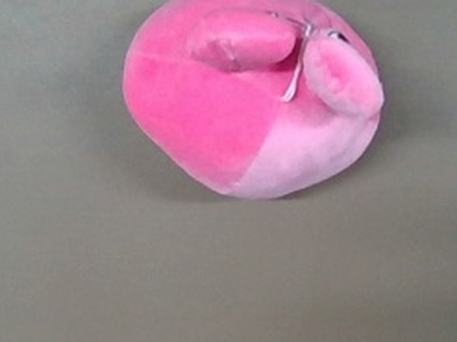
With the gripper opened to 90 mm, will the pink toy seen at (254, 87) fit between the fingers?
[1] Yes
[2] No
[2]
